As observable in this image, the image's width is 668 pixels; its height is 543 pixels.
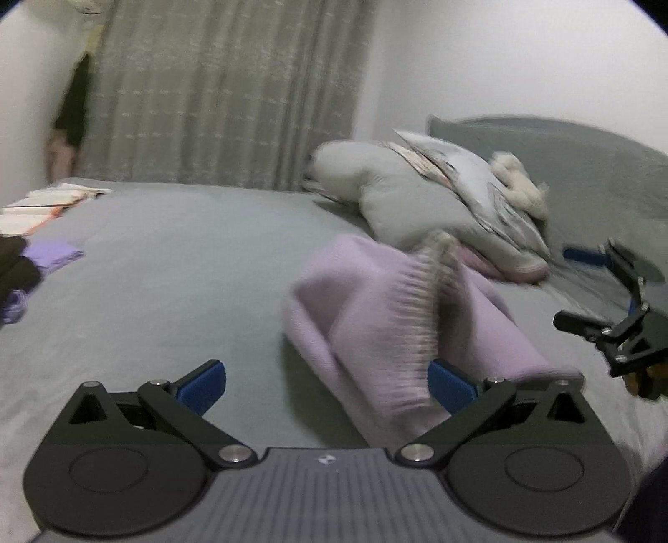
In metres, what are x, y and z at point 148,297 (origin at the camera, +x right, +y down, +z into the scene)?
(-0.264, 0.013, 0.404)

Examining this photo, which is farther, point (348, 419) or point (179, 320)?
point (179, 320)

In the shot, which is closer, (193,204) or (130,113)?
(193,204)

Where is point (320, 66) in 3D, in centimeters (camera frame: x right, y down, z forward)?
(-6.5, -179.7, 205.2)

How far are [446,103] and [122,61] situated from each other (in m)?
2.45

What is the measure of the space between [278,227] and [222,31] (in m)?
2.13

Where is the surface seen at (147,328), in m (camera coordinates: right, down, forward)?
(-0.226, 0.050, 0.340)

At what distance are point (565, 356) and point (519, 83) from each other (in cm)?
137.5

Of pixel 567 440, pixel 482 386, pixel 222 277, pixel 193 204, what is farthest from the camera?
pixel 193 204

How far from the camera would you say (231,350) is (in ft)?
1.13

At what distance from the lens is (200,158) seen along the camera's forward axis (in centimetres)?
212.2

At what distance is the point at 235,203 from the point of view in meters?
1.06

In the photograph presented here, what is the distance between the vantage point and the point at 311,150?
2378 mm

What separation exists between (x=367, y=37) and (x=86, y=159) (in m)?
2.56

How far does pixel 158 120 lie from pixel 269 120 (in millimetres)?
892

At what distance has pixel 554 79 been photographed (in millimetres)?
867

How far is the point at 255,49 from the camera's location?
1.86 m

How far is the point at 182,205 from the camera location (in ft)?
3.06

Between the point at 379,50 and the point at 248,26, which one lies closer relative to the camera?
the point at 248,26

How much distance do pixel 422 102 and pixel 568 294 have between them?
1658 millimetres

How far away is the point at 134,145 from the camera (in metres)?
1.90

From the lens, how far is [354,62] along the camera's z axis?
7.003ft

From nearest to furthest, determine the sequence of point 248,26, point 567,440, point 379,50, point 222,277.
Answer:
point 567,440 → point 222,277 → point 248,26 → point 379,50
